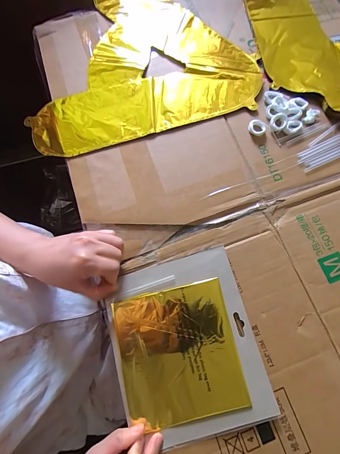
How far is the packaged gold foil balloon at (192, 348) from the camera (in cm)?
29.9
